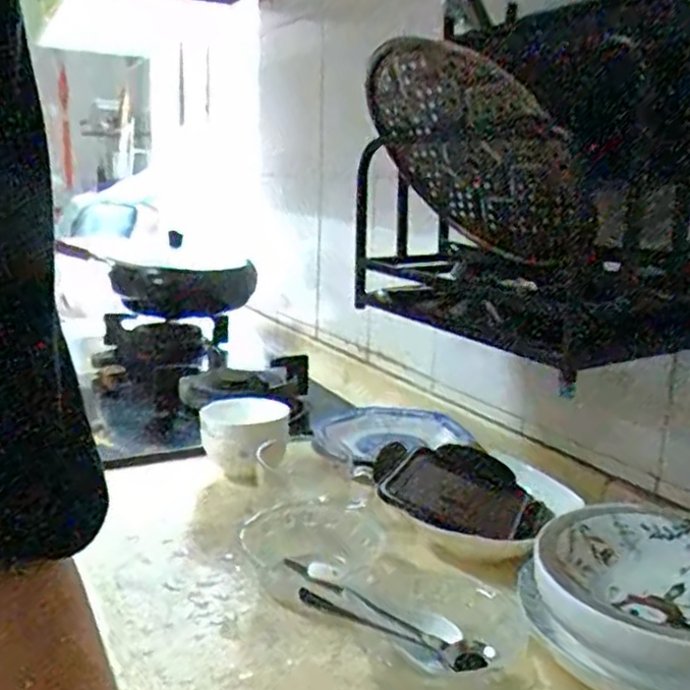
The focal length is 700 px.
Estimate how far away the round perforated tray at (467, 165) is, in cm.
64.3
